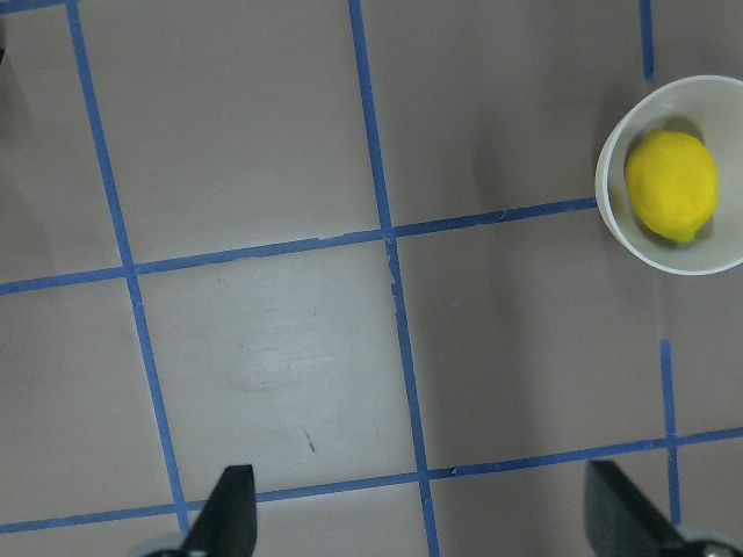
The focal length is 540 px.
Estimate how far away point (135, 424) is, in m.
0.51
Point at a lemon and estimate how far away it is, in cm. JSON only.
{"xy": [671, 171], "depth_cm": 42.0}
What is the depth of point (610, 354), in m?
0.50
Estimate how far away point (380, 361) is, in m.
0.50
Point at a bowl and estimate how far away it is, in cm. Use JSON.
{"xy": [700, 105], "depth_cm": 43.7}
